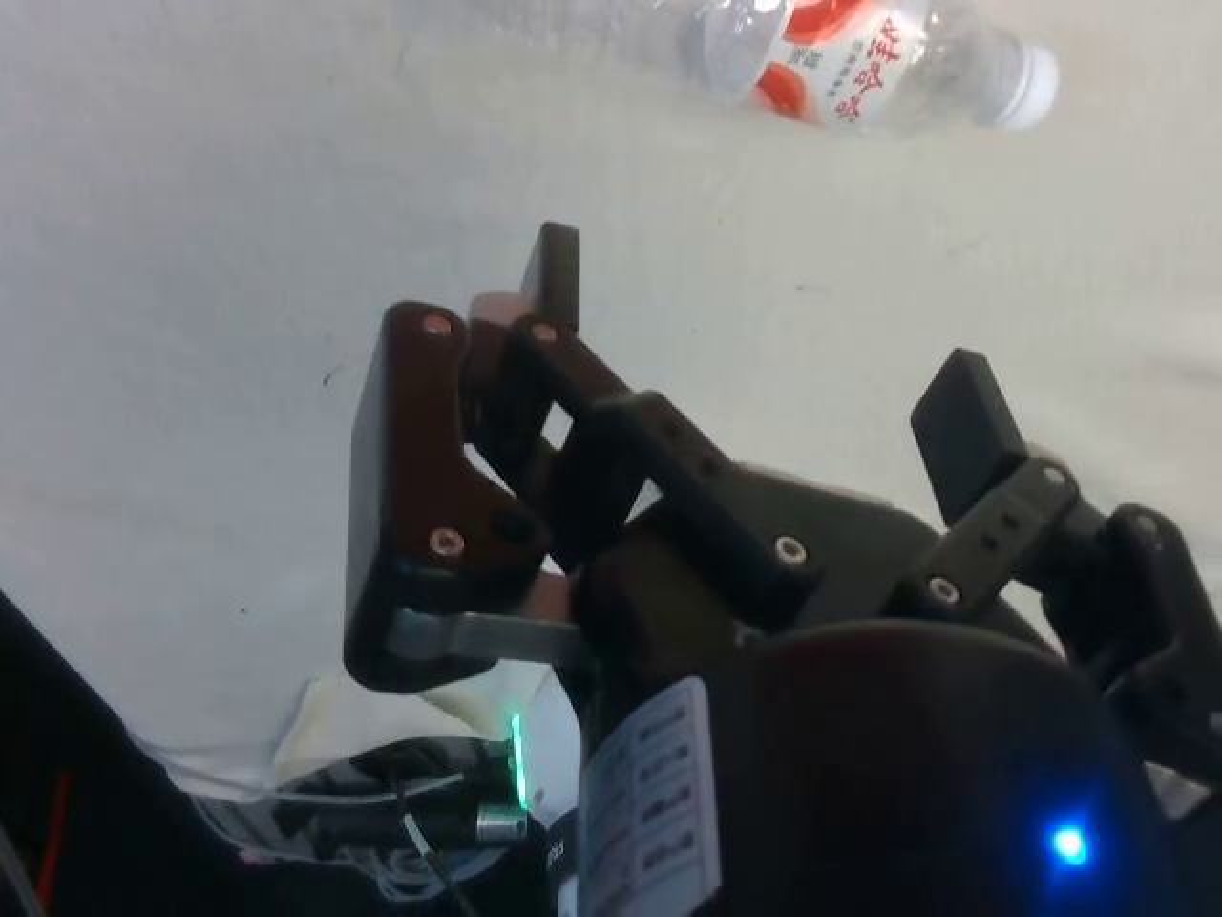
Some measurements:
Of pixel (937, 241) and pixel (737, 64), pixel (937, 241) is lower.
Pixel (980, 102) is 4.5 centimeters above the table.
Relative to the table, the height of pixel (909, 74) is 6.2 centimeters.
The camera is 40.5 centimeters above the table.
